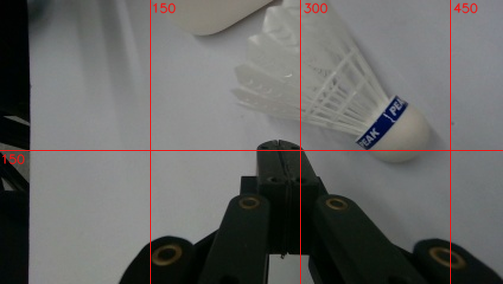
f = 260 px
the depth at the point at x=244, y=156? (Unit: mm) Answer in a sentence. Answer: Measured from the camera, the point at x=244, y=156 is 145 millimetres away.
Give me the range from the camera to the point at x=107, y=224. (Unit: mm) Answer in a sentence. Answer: The point at x=107, y=224 sits 161 millimetres from the camera.
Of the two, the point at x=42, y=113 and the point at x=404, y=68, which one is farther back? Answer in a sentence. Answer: Of the point at x=42, y=113 and the point at x=404, y=68, the one farther from the camera is the point at x=42, y=113.
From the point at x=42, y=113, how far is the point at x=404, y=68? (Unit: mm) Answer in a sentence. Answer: The 3D distance between the point at x=42, y=113 and the point at x=404, y=68 comes to 279 millimetres.
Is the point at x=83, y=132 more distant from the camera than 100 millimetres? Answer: Yep
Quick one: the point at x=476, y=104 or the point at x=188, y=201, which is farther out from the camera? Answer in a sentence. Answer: Measured from the camera, the farther of the point at x=188, y=201 and the point at x=476, y=104 is the point at x=188, y=201.
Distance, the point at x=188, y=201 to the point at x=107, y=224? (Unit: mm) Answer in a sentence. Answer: The vector from the point at x=188, y=201 to the point at x=107, y=224 has a length of 60 millimetres.
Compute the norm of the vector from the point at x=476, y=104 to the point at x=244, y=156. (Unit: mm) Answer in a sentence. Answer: The direct distance between the point at x=476, y=104 and the point at x=244, y=156 works out to 111 millimetres.
